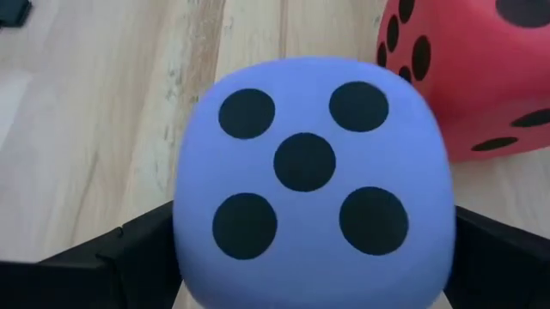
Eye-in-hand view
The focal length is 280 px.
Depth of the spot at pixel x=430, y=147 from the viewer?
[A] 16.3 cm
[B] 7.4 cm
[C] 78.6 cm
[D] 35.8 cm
B
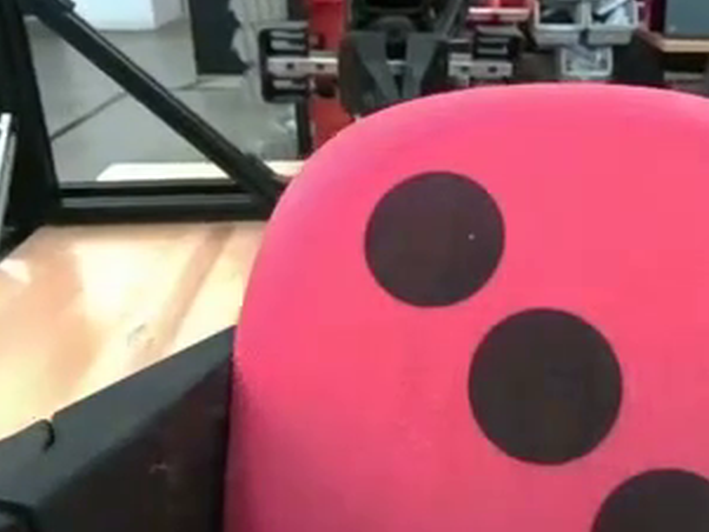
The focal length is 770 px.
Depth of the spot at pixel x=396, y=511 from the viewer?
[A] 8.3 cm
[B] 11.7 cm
A
